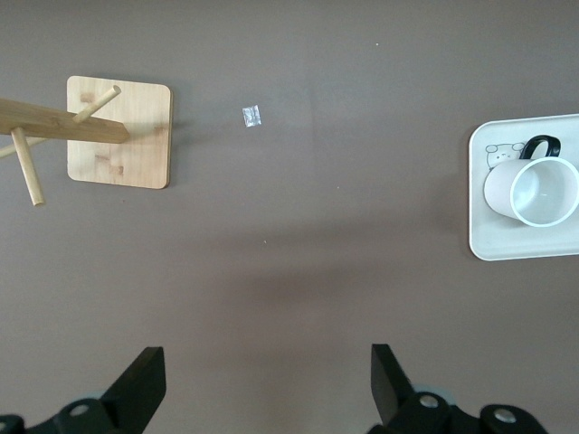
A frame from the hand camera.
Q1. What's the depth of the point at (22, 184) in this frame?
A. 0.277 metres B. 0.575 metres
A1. B

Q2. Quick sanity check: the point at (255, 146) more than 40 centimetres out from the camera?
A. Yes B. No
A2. A

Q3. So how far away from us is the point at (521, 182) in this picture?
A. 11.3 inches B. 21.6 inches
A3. B

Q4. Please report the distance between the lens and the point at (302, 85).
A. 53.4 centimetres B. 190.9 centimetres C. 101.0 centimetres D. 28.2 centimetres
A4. A

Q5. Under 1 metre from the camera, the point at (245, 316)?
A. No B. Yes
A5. B

